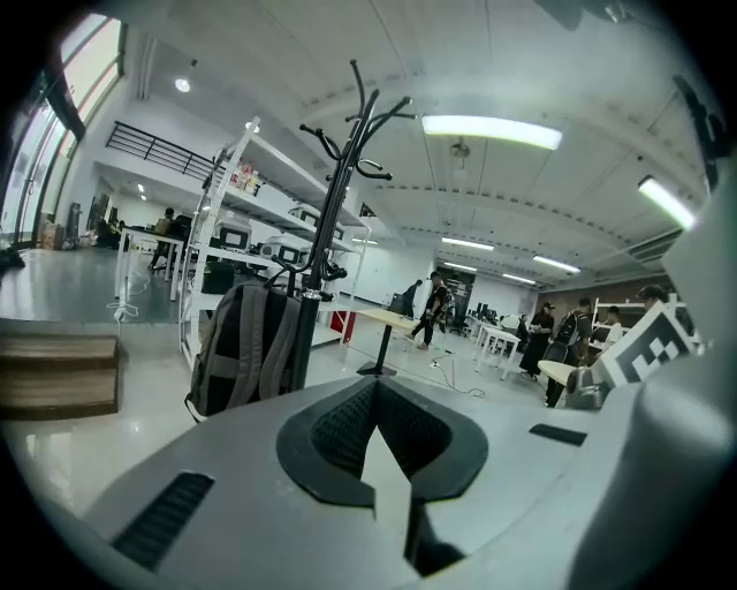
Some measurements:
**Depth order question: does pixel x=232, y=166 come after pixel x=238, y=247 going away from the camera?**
No.

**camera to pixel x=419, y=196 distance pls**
9.4 feet.

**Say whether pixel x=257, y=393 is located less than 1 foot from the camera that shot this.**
No.

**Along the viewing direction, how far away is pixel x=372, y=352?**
8.6 feet.

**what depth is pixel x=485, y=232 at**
11.8 feet.

